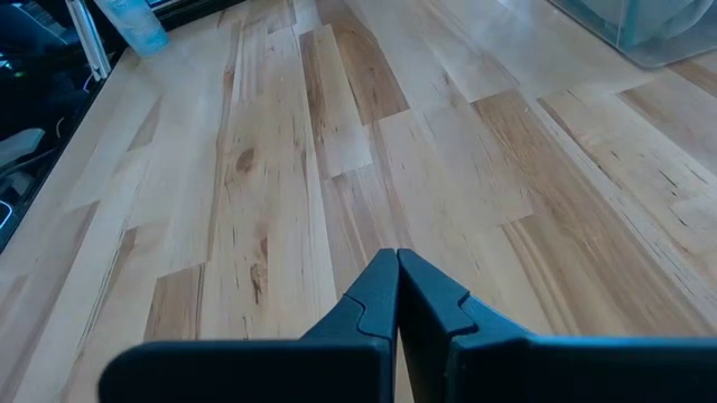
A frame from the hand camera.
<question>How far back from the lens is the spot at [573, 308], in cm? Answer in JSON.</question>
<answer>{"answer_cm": 17.6}</answer>
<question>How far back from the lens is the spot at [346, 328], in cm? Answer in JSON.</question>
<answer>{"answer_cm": 6.1}</answer>
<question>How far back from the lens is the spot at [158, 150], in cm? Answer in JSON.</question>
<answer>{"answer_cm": 38.0}</answer>
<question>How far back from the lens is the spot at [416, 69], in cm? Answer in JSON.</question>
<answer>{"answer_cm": 34.5}</answer>
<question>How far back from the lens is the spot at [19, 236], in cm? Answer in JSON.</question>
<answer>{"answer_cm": 34.7}</answer>
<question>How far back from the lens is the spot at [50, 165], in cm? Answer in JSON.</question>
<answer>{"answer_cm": 42.6}</answer>
